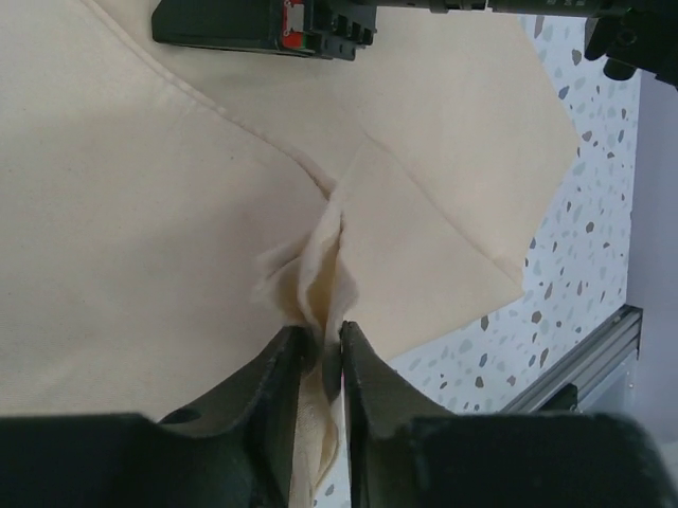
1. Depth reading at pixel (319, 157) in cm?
27.8
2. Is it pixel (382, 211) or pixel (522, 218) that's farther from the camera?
pixel (522, 218)
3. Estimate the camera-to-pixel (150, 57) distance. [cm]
20.6
